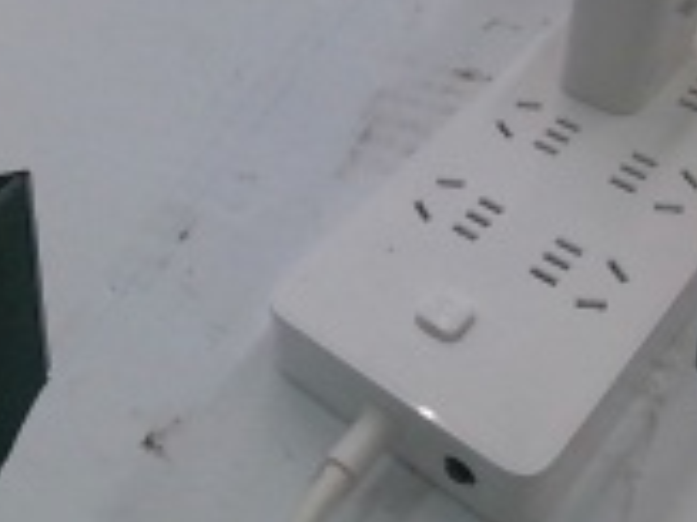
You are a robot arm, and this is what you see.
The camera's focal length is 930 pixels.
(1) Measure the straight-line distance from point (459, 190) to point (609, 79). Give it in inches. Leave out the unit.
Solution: 2.3
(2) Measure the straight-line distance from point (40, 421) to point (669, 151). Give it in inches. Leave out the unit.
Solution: 7.9
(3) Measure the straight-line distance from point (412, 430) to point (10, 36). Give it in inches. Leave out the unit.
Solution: 10.1
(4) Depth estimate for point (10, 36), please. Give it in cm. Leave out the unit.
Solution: 38.2
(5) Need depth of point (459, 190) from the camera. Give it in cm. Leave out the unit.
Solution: 27.3
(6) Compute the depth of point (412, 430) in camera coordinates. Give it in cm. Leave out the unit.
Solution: 23.4
